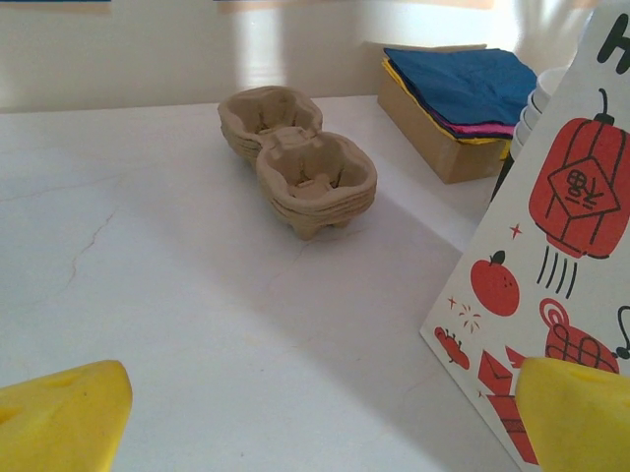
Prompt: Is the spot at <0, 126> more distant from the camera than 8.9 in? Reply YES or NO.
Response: YES

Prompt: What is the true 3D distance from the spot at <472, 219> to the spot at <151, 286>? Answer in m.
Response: about 0.339 m

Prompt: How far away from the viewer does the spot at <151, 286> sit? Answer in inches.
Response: about 13.7 in

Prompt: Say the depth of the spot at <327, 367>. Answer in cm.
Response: about 30.6 cm

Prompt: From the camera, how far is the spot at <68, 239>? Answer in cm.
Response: about 38.2 cm

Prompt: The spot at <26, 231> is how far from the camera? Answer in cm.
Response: about 38.6 cm

